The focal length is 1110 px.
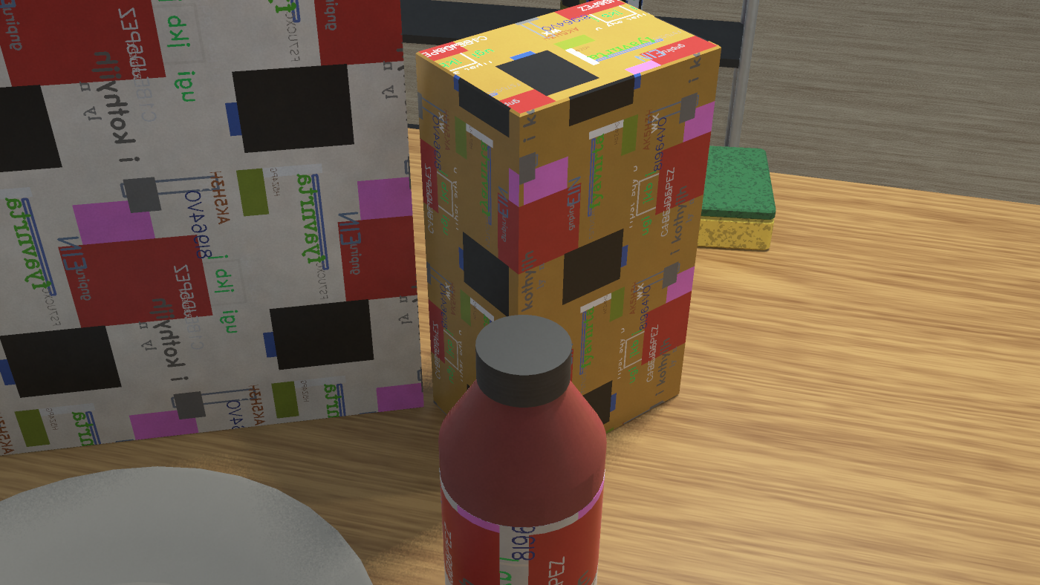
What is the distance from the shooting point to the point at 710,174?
2.083 ft

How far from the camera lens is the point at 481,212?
1.362 ft

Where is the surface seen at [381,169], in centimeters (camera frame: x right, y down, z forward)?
(-5.4, -4.8, 43.6)

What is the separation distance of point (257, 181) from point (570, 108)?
12.9cm

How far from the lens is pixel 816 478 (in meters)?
0.478

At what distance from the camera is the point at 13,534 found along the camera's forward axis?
42.7 cm

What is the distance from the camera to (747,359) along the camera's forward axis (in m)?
0.543

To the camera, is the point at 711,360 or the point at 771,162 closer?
the point at 711,360

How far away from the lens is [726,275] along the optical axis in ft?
1.972

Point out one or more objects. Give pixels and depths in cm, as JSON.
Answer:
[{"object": "bottle", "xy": [521, 464], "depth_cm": 34.4}]

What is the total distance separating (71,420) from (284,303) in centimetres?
11.0

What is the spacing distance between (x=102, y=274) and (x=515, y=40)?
0.616ft

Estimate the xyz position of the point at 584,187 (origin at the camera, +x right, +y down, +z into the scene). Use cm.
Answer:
(2.4, -3.9, 40.9)

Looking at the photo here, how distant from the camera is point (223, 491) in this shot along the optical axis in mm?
442

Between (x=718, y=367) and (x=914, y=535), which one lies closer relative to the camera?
(x=914, y=535)

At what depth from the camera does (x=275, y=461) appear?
0.484 meters

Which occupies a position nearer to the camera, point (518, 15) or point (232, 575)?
point (232, 575)

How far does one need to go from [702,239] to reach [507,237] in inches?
9.34
